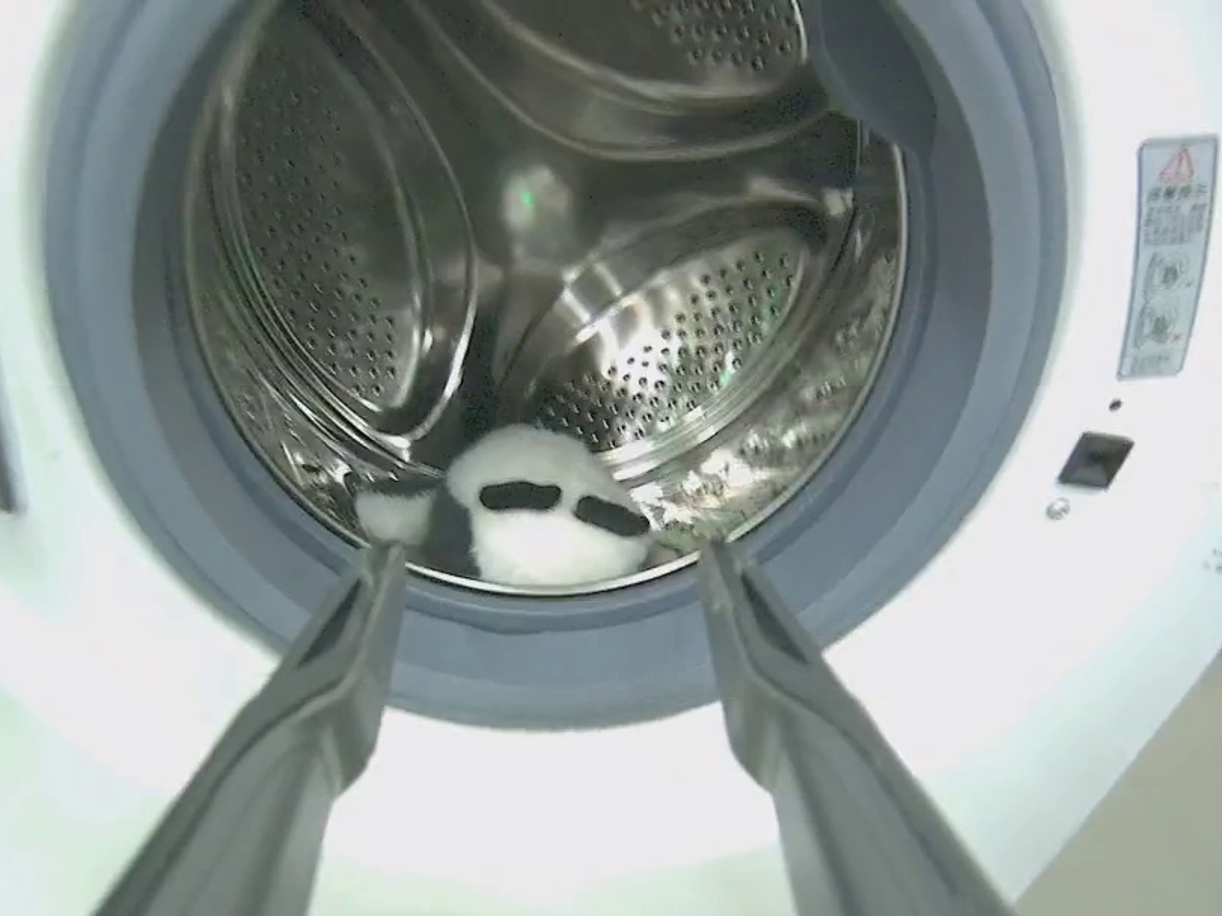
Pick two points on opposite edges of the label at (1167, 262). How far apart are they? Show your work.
Actual size: about 8.2 cm
Edges: (1157, 377), (1180, 137)
Size in the image = sqrt((1180 - 1157)^2 + (377 - 137)^2) = 241 px
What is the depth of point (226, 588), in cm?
29.0
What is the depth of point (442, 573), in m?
0.407
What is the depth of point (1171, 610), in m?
0.296
